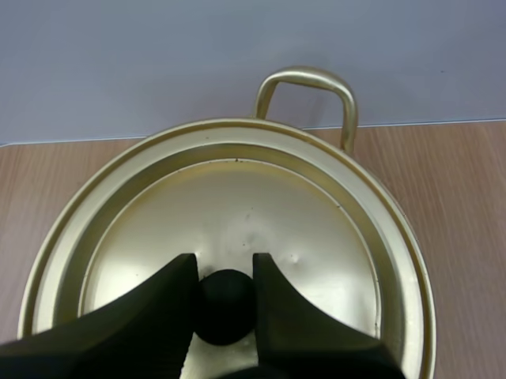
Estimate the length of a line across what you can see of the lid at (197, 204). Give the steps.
Physical size ≈ 15.2 cm
Endpoints: (78, 192), (410, 228)
Size in pixels = √((410 - 78)² + (228 - 192)²) = 334 px
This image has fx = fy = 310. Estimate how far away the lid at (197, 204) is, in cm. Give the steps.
Depth = focal length × physical size / size in pixels = 310 × 15.2 / 334 = 14.1 cm
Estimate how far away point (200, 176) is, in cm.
15.3
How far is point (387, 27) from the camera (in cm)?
14.2
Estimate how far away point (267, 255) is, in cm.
12.4
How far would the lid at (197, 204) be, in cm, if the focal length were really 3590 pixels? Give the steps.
Depth = focal length × physical size / size in pixels = 3590 × 15.2 / 334 = 163.4 cm
